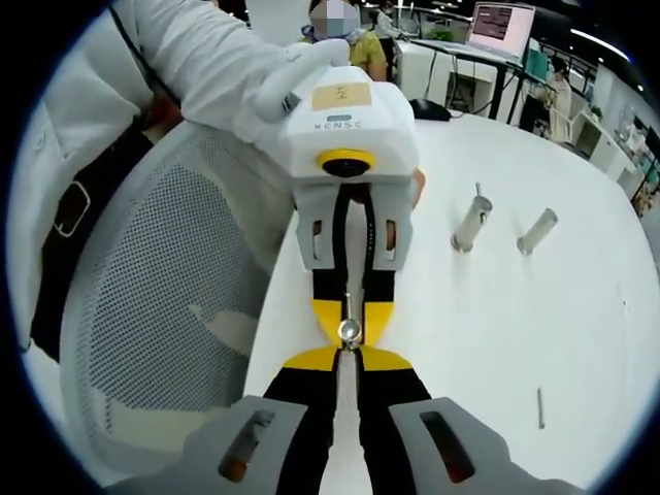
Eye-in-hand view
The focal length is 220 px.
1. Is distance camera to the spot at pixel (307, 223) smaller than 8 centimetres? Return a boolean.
false
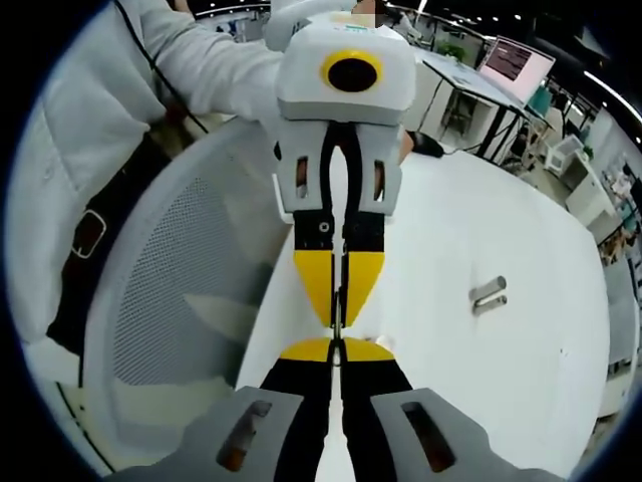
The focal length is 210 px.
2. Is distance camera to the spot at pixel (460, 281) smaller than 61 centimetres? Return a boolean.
true
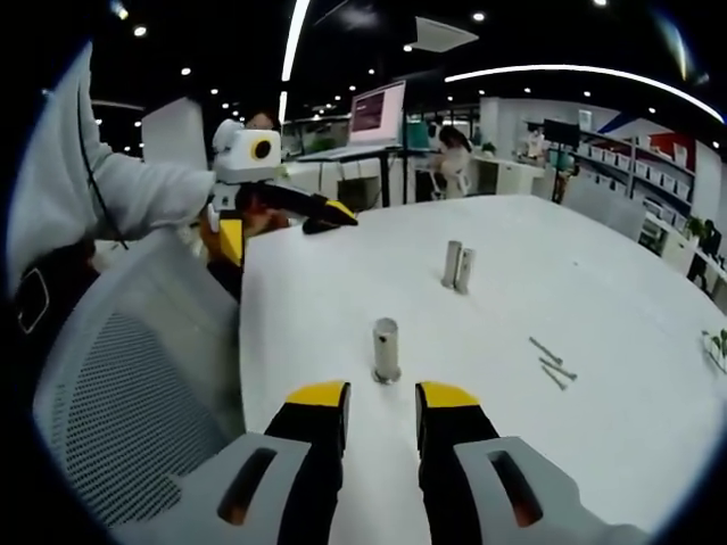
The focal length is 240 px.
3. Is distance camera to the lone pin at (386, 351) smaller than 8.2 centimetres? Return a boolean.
false
